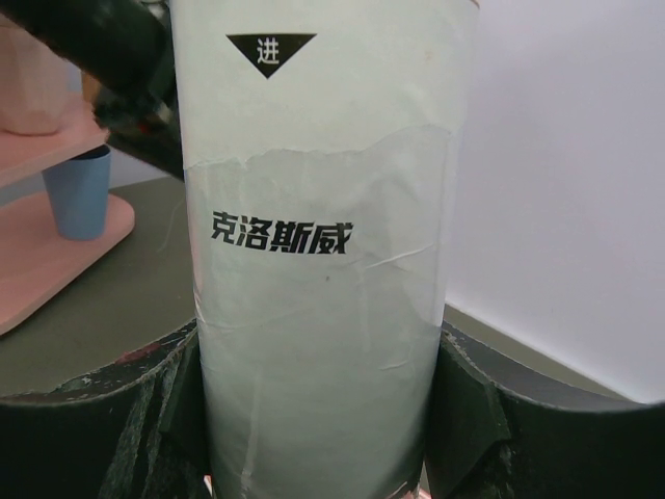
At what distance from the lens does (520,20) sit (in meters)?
0.56

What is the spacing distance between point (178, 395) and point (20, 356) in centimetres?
46.6

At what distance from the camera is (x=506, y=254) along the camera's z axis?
0.67 m

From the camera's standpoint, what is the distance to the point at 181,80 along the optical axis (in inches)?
2.96

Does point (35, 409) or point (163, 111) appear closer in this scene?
point (35, 409)

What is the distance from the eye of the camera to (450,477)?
0.10 meters

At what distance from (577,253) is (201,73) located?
2.219ft

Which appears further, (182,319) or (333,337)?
(182,319)

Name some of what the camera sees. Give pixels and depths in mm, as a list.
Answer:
- blue cup [78, 192]: 557 mm
- upright white tube [322, 250]: 72 mm

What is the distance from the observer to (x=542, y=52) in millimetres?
561

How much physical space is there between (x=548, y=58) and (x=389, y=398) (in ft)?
2.07

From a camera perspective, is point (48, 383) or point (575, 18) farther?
point (575, 18)

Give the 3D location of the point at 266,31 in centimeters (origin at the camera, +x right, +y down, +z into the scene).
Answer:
(-1.0, -3.4, 6.3)

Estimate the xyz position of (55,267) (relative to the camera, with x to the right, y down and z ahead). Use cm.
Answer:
(-36.1, 1.9, 52.6)

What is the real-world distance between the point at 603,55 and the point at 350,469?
0.64 m

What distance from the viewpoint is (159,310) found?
541 millimetres

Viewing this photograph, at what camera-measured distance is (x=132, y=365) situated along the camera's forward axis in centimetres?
8.6

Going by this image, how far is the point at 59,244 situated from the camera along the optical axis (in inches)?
22.35
